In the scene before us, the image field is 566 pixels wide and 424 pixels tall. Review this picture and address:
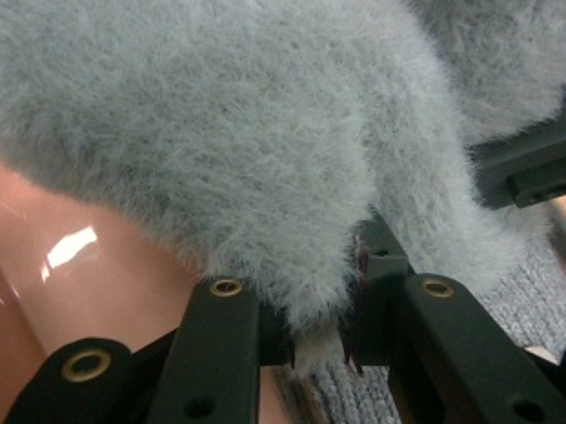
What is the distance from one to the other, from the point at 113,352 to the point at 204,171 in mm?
39

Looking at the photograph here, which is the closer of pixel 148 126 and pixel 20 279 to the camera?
pixel 148 126

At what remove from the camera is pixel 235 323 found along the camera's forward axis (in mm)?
66

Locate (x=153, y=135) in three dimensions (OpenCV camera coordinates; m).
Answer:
(-0.027, -0.016, 0.081)

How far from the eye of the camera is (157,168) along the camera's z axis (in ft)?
0.27

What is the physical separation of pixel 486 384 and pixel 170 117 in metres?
0.07

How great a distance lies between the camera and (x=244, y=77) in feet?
0.27

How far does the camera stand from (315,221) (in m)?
0.09

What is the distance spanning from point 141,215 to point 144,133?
0.058 feet

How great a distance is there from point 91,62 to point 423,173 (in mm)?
77

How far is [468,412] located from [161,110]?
74mm

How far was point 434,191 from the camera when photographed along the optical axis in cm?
9.7

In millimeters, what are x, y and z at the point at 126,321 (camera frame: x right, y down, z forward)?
(-70, 49, 175)

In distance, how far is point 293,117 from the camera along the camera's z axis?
85mm

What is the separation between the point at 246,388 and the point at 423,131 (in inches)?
2.74

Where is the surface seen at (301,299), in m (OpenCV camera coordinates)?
(0.004, 0.018, 0.082)

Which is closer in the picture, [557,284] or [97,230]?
[557,284]

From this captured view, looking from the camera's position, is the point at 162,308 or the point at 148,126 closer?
the point at 148,126

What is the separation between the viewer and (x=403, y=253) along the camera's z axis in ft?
0.27

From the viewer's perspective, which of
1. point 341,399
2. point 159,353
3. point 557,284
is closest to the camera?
point 159,353

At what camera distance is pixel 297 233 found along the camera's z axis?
8.4 cm

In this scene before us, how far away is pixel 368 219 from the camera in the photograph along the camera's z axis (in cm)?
9.2

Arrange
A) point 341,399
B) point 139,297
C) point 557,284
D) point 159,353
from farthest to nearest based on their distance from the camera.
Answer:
point 139,297 → point 557,284 → point 341,399 → point 159,353
